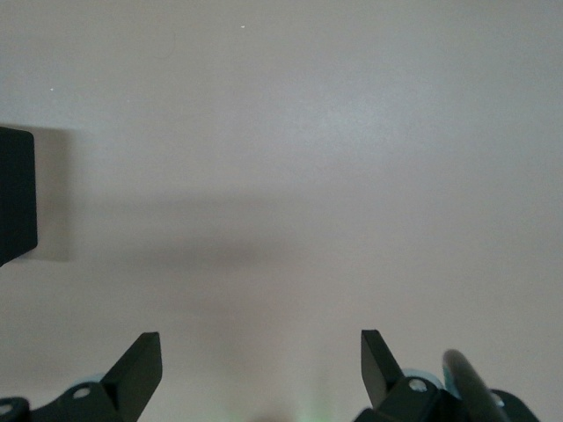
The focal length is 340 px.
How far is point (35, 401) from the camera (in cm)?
71.3
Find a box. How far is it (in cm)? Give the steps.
Position in the image: (16, 194)
Edges: (18, 130), (18, 256)
Apparent size = 256 − 130 = 126 px
Real size ≈ 21.5 cm
Distance = focal length × real size ÷ apparent size = 340 × 21.5 ÷ 126 = 58.0 cm
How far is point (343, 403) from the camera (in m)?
0.701
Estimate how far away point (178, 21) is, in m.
0.574
